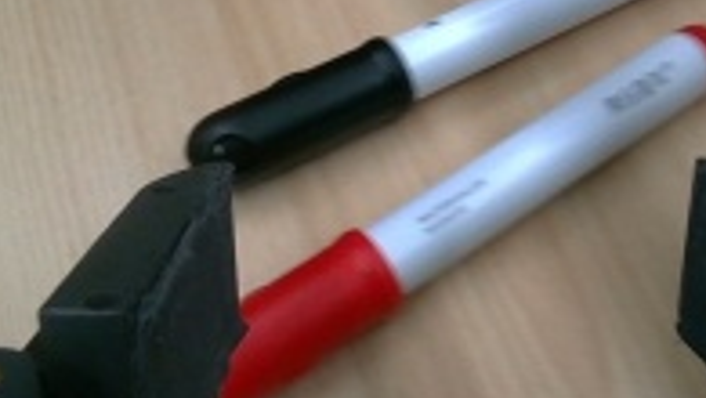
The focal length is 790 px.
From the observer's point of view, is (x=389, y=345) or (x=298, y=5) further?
(x=298, y=5)

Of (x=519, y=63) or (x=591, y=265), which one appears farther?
(x=519, y=63)

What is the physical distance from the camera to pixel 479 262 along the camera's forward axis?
154mm

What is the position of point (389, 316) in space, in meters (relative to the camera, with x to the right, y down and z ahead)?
(0.007, 0.022, 0.150)

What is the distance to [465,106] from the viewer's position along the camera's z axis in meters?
0.17

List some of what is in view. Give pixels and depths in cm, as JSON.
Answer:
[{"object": "black marker", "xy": [461, 34], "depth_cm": 16.4}, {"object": "red marker", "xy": [479, 204], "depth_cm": 14.5}]

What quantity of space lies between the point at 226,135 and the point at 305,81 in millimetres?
20

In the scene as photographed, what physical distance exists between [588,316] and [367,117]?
0.06 meters

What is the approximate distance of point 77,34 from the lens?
18.7 centimetres

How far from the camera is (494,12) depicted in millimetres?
167

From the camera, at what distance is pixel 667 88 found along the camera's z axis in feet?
0.51

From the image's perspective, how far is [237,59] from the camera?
0.18 metres

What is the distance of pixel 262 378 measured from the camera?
135 mm

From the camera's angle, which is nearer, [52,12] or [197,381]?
[197,381]

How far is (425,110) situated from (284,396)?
2.66 inches

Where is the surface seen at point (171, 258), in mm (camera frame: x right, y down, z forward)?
(-17, 6, 77)

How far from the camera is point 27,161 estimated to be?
0.560 ft

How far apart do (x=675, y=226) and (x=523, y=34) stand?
5.2 centimetres
